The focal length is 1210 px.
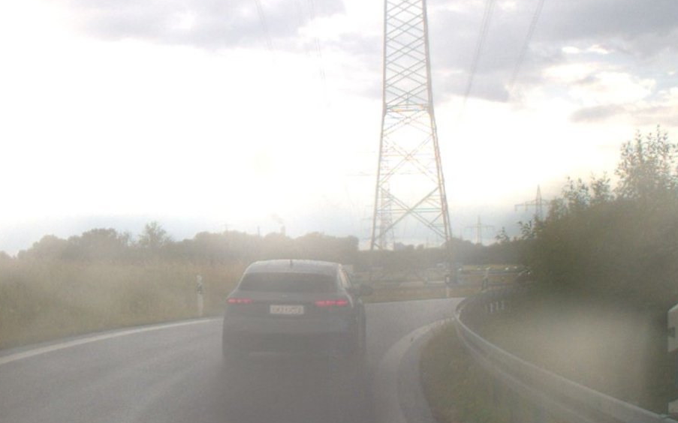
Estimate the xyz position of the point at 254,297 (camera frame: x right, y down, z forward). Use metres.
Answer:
(-1.00, 0.98, 14.45)

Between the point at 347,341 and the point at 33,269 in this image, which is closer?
the point at 347,341

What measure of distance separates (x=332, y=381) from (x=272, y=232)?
71.6 inches

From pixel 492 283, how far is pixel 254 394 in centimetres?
1712

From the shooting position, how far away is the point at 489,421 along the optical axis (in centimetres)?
1021

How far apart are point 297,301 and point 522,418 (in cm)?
384

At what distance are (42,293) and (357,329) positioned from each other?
20.4 metres

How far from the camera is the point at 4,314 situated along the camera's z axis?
2979cm

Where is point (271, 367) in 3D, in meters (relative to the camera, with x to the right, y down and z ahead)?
(-0.80, 1.76, 14.35)

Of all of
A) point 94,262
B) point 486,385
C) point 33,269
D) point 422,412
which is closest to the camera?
point 422,412

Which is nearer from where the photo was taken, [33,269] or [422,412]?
[422,412]

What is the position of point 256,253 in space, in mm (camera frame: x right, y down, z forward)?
(-983, 483, 14451)

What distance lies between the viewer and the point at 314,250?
14366mm

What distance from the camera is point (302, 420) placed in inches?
461

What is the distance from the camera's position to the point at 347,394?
14321mm

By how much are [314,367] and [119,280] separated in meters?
26.6

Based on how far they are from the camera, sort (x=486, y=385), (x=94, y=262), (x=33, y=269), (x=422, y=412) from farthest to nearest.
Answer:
(x=94, y=262) → (x=33, y=269) → (x=486, y=385) → (x=422, y=412)

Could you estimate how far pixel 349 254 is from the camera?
14443 mm

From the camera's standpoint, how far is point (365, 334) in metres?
14.3

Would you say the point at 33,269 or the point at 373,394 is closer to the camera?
the point at 373,394

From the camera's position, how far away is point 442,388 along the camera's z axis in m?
13.0

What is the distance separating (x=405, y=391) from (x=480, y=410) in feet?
9.92

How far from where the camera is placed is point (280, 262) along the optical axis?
14.5 meters
